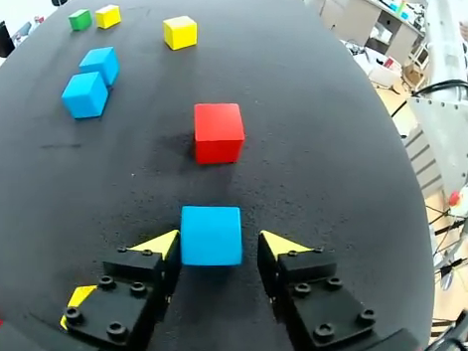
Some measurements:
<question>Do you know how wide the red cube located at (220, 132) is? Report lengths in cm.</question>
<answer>3.0 centimeters</answer>
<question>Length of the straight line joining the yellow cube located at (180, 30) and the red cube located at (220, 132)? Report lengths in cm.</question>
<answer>15.1 centimeters</answer>
